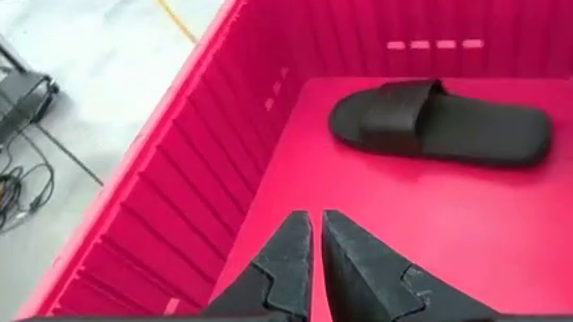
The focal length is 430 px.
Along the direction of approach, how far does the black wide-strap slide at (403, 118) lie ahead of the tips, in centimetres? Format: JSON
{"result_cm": 38.0}

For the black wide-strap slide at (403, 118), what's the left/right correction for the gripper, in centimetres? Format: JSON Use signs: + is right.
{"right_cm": 13.9}

